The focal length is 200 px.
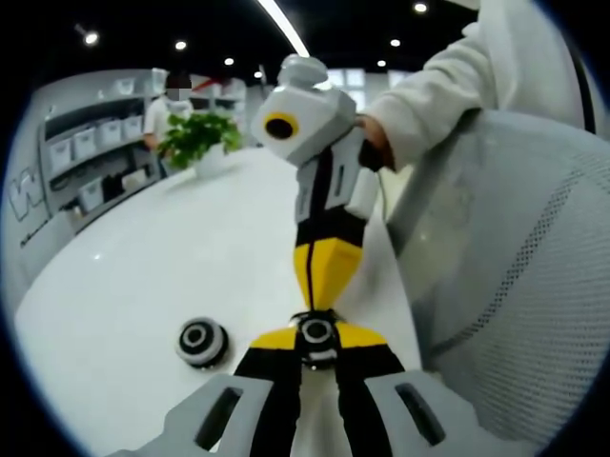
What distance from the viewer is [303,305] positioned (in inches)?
6.61

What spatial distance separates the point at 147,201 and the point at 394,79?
540.8 centimetres

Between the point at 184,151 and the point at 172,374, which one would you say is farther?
the point at 184,151

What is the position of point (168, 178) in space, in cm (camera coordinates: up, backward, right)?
(35.4, -101.5, -91.5)

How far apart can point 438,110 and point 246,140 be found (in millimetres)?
4554

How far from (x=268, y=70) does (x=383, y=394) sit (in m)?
5.717

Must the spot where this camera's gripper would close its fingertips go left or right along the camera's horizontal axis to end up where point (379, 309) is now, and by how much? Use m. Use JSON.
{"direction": "right", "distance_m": 0.053}

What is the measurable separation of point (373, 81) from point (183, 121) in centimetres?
491.3

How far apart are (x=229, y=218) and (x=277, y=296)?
22.0 centimetres

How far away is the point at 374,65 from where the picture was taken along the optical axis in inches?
136.42

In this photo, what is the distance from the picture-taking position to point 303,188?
0.177 metres

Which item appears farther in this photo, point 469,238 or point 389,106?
point 389,106

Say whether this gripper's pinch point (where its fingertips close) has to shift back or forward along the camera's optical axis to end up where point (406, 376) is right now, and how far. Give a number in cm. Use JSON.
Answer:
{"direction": "back", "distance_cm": 6.3}

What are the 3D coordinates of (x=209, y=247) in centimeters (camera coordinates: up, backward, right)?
(-1.9, -26.4, -14.8)

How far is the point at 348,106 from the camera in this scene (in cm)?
13.7

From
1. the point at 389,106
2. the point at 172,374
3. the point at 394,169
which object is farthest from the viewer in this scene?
the point at 394,169

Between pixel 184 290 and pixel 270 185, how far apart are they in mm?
368

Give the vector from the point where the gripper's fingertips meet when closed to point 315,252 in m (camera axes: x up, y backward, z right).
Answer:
(0.046, -0.016, -0.002)

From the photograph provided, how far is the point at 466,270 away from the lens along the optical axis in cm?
14.2

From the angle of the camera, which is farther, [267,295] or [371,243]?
[371,243]

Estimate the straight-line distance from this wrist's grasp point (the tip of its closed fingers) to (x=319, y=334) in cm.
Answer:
1.1

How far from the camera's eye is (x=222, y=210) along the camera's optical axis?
15.06 inches

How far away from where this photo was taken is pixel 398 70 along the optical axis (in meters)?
3.423

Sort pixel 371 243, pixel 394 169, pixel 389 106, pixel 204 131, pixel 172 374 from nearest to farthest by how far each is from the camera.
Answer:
pixel 172 374 → pixel 389 106 → pixel 394 169 → pixel 371 243 → pixel 204 131

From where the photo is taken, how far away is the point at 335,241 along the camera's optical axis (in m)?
0.121

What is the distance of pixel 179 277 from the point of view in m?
0.207

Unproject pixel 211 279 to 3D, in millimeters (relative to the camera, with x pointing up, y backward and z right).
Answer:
(-51, -204, -114)
